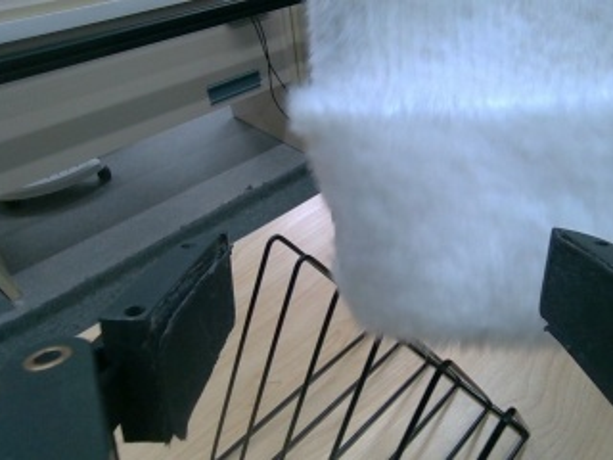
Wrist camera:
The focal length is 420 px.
What's the distance from my viewpoint to point [129, 202]? Measure in m.
approximately 1.664 meters
Could you work out the distance between point [537, 414] and point [102, 23]? Measure in m.
approximately 1.096 meters
Does point [62, 290] lie farther from the camera than point [338, 380]? True or false?
true
What distance is point [544, 357] from the camera at? Measure in m.
approximately 0.354 meters
